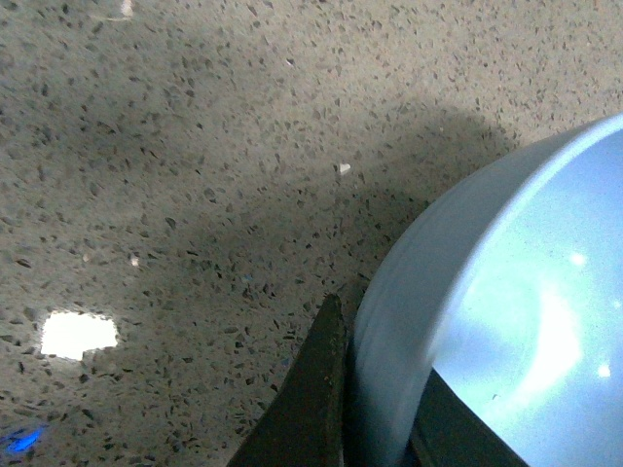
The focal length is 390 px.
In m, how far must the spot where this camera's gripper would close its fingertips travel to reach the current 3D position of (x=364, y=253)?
0.033

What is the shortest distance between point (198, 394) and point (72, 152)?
0.240 ft

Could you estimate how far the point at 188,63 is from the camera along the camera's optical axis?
0.111 meters

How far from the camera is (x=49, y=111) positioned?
97 millimetres

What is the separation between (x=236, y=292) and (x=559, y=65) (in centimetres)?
17.6

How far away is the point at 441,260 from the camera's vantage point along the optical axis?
0.065 m

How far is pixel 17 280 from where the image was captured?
93 millimetres

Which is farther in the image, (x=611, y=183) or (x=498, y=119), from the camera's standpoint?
(x=498, y=119)

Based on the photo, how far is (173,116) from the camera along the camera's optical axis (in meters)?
0.109

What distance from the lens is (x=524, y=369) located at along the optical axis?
13.9 cm

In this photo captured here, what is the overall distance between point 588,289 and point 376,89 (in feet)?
0.332

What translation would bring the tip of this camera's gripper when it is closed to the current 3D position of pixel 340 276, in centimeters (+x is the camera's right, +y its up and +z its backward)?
(-0.1, 0.6, -2.5)

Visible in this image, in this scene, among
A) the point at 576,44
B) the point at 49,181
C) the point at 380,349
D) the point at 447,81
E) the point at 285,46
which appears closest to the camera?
the point at 380,349

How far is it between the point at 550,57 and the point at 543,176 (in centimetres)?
15.1

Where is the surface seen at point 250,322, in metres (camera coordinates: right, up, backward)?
(-0.018, -0.025, -0.115)

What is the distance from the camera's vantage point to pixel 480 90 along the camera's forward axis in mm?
155

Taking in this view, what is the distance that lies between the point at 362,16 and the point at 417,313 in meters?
0.114

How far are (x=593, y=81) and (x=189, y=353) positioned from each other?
215mm

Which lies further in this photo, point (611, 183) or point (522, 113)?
point (522, 113)

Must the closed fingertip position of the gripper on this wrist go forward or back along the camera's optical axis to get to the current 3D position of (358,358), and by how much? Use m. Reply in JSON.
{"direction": "back", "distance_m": 0.026}

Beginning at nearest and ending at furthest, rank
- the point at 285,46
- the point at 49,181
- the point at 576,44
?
the point at 49,181
the point at 285,46
the point at 576,44

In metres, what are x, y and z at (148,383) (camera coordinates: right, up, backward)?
(-0.044, -0.039, -0.104)

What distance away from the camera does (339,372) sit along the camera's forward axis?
0.073m

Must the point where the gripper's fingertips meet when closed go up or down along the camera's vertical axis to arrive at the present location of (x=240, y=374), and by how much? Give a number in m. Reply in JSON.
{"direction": "down", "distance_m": 0.021}

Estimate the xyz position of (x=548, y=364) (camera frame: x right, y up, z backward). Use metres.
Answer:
(0.086, -0.045, -0.139)

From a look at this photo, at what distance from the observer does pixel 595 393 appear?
134 mm

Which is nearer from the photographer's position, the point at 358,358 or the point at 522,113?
the point at 358,358
